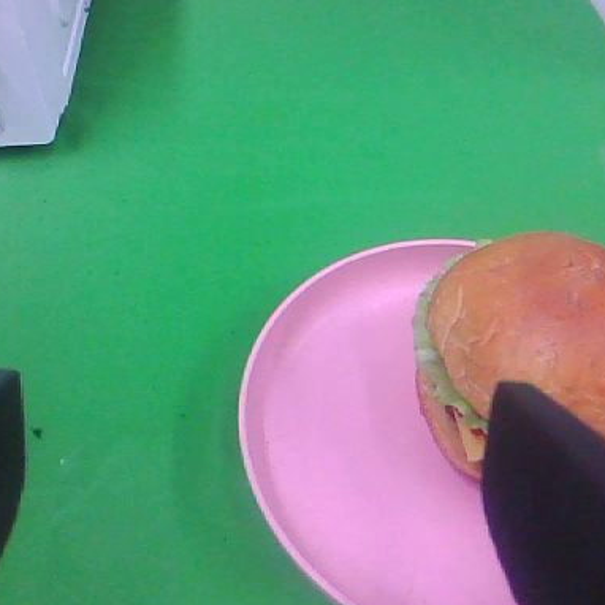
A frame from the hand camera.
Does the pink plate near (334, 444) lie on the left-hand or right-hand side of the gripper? right
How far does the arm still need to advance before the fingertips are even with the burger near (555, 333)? approx. 0.172 m
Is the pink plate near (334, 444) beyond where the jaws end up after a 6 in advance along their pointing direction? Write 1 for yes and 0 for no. 1
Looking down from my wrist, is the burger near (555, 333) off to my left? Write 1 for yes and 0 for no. 0
